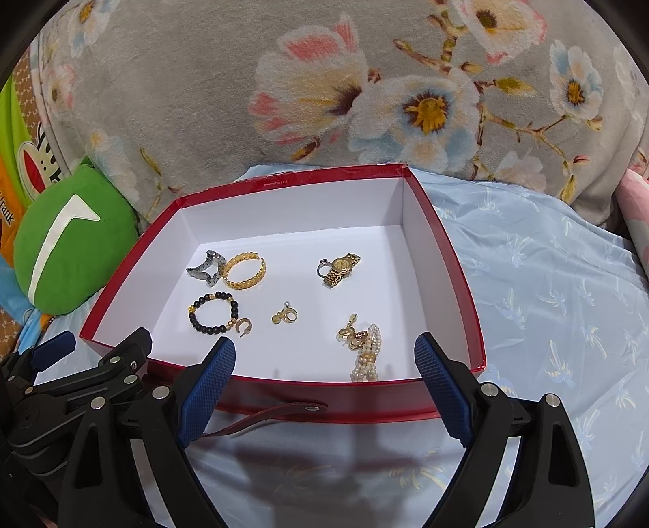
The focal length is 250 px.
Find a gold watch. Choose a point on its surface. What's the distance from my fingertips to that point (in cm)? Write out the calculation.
Where the fingertips would meet: at (328, 342), depth ~ 12.9 cm
Gold watch: at (341, 266), depth ~ 27.3 cm
Ahead = object depth - fingertip depth = 27.3 - 12.9 = 14.4 cm
Right of the fingertips ~ 1.6 cm
Down from the fingertips ~ -4.3 cm
Straight-line distance = sqrt(ahead**2 + right**2 + down**2) = sqrt(14.4**2 + 1.6**2 + (-4.3)**2) = 15.1 cm
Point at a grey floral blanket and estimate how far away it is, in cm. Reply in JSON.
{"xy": [177, 96], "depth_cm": 26.4}
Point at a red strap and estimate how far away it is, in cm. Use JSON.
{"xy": [296, 407], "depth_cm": 13.8}
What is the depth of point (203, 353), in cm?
22.9
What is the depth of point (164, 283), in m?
0.29
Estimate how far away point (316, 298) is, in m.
0.26
